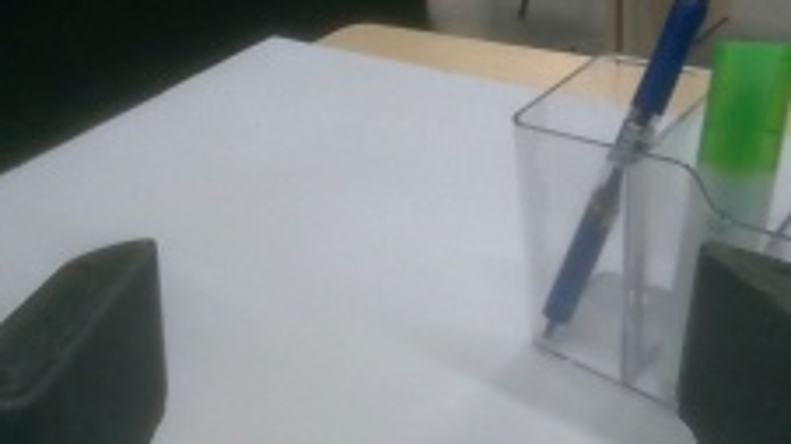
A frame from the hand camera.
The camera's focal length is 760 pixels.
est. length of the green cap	4.0 centimetres
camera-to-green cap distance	23.0 centimetres
